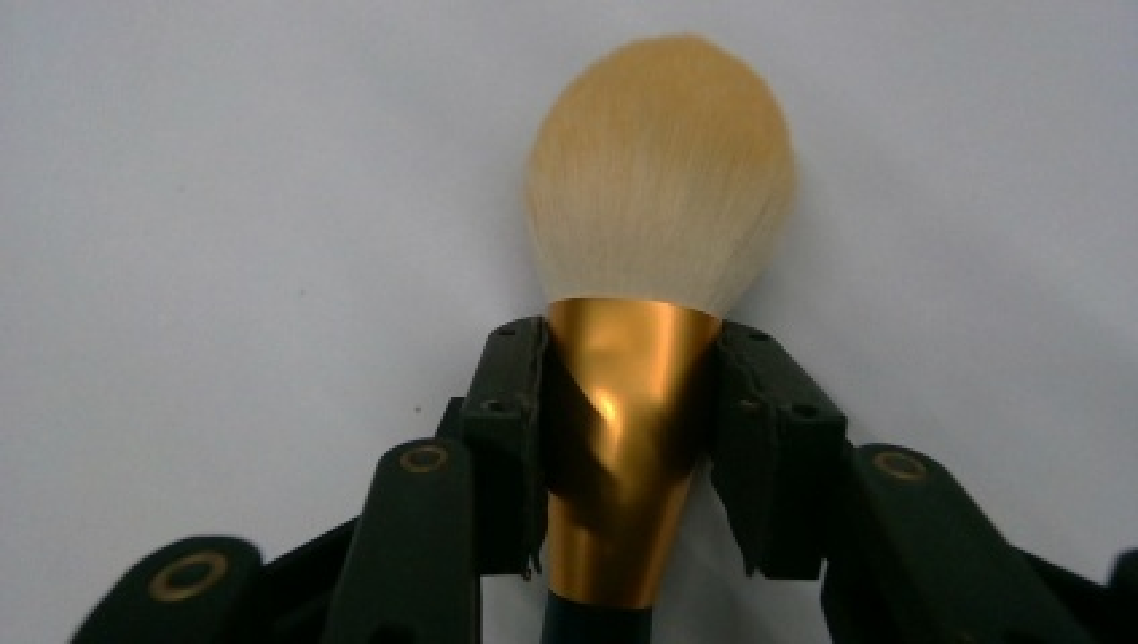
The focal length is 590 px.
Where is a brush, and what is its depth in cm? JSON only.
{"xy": [656, 173], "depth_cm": 7.6}
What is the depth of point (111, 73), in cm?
13.1
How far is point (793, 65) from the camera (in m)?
0.131
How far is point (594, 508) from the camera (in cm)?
7.5
